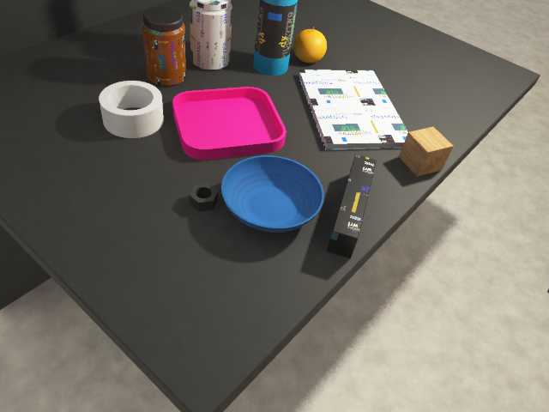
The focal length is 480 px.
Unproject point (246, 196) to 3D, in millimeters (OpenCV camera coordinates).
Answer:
(-44, -16, 752)

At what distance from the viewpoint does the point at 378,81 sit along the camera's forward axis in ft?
3.349

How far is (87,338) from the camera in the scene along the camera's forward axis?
1304mm

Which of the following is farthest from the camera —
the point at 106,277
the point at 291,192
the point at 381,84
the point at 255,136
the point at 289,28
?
the point at 381,84

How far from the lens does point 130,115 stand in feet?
2.591

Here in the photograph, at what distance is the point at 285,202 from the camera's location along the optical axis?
753mm

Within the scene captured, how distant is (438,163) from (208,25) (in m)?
0.507

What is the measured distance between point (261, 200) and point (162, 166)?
0.176 m

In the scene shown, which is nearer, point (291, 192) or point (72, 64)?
point (291, 192)

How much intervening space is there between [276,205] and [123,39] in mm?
584

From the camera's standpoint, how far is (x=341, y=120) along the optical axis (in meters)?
0.905

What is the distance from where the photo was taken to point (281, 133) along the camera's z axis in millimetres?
859

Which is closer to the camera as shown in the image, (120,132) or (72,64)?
(120,132)

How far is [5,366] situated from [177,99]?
86.9cm

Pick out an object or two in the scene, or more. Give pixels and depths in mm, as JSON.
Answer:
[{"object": "cube", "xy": [425, 151], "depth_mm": 801}, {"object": "book", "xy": [352, 110], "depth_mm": 933}, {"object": "box", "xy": [352, 207], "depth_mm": 701}, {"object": "bowl", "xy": [272, 193], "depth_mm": 763}]

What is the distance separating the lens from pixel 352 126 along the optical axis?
896 mm

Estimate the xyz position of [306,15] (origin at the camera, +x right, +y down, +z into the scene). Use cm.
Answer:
(8.4, -49.3, 123.3)

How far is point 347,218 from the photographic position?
684 mm
